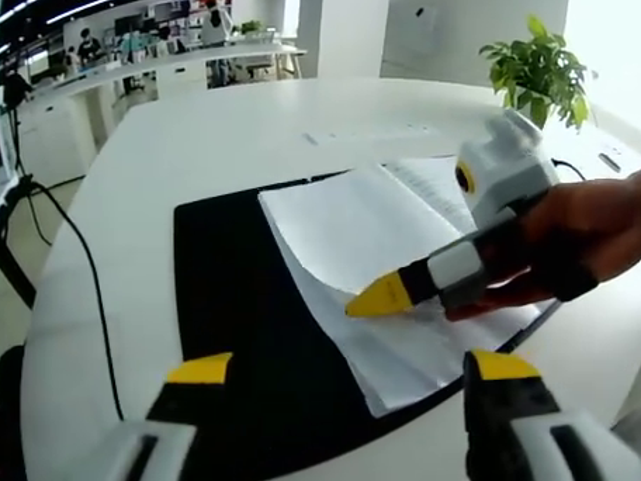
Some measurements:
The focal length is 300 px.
What depth would a depth sensor at the camera report for the spot at 418,376?

Around 19.4 cm

What depth would a depth sensor at the camera report for the spot at 412,401?

Around 18.0 cm

What depth would a depth sensor at the camera report for the spot at 541,24?

Around 54.7 cm

What depth would a depth sensor at the camera report for the spot at 368,228?

Around 32.0 cm

What depth would a depth sensor at the camera report for the spot at 353,289?

Around 25.8 cm

What depth would a depth sensor at the camera report for the spot at 141,334?

Around 21.5 cm

Where along the depth axis is the spot at 520,48, counting from the camera?

Around 59.3 cm

